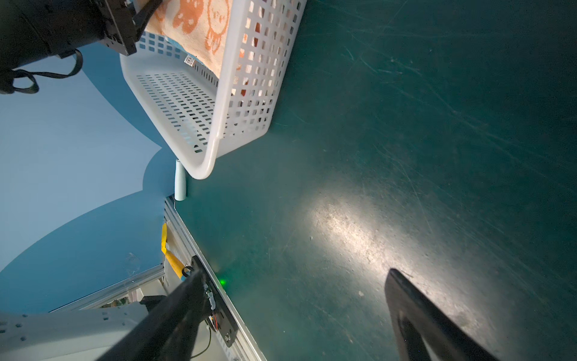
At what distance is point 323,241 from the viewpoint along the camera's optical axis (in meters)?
0.240

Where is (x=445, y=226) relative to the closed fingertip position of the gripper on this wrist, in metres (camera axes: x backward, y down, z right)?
(-0.065, -0.007, 0.124)

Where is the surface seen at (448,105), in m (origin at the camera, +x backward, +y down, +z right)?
(-0.150, -0.043, 0.117)

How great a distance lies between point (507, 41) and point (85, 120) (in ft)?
2.076

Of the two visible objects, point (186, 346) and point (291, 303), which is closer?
point (186, 346)

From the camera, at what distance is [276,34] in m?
0.191

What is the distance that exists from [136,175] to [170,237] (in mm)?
211

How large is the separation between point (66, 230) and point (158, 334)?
66.0cm

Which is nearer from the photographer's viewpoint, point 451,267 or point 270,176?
point 451,267

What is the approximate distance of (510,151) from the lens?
0.431ft

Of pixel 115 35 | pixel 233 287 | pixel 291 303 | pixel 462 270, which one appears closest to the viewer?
pixel 462 270

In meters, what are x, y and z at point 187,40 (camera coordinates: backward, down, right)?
(-0.264, -0.155, -0.133)

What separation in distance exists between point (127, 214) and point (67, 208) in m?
0.124

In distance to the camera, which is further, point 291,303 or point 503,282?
point 291,303

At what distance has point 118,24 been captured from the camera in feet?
0.698

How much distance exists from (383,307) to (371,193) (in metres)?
0.108

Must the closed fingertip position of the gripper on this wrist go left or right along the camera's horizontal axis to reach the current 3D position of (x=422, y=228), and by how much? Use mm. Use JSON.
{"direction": "right", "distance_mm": 112}

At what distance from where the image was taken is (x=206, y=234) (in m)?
0.459

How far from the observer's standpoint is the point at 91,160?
0.456 metres

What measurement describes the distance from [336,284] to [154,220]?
0.636m

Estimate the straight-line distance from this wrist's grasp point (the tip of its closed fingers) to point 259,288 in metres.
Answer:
0.292

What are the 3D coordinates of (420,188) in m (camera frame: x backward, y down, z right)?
(-0.168, 0.016, 0.108)

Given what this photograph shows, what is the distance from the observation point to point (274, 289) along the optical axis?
12.49 inches

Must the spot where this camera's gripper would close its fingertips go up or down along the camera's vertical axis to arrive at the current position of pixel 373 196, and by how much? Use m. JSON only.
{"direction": "up", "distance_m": 0.025}

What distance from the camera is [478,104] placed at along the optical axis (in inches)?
5.46

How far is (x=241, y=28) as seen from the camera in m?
0.142

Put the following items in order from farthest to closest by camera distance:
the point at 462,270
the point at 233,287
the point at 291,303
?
the point at 233,287
the point at 291,303
the point at 462,270
